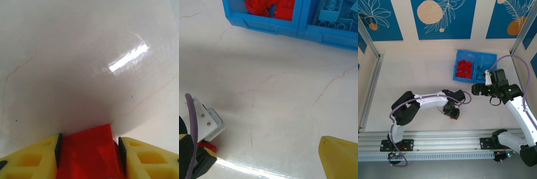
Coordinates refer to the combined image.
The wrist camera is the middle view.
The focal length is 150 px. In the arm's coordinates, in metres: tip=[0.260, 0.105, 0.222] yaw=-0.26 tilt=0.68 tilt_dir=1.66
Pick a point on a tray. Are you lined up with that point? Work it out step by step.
Tray: pixel (272, 25)
Where the gripper would land if it went straight down: (282, 123)
Offset right in the image: about -0.009 m
Offset up in the image: about 0.182 m
Image right, in the arm's axes = (cos(yaw), sin(yaw)) = (cos(-0.26), sin(-0.26)) = (0.966, -0.257)
Image up, in the arm's axes = (-sin(yaw), cos(yaw)) = (0.257, 0.966)
Move = offset right * image right + offset up * image up = -0.009 * (0.966, -0.257) + 0.182 * (0.257, 0.966) = (0.038, 0.178) m
Target = tip + move = (0.260, 0.105) + (0.038, 0.178) = (0.298, 0.283) m
Distance to move = sqrt(0.038^2 + 0.178^2) = 0.182 m
Lined up (within 0.02 m)? 0.182 >= 0.02, so no
